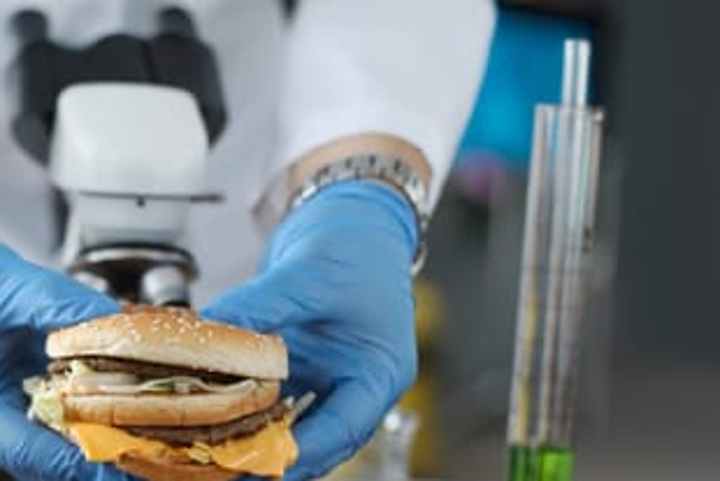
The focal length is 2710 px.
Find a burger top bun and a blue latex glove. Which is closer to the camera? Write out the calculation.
Burger top bun: pixel (175, 342), depth ≈ 109.9 cm
Blue latex glove: pixel (335, 319), depth ≈ 121.0 cm
Comparison: 109.9 < 121.0
Answer: burger top bun
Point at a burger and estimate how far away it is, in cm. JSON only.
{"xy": [168, 396], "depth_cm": 110.9}
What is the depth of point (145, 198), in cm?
119.7
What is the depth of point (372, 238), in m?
1.233
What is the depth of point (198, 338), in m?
1.102
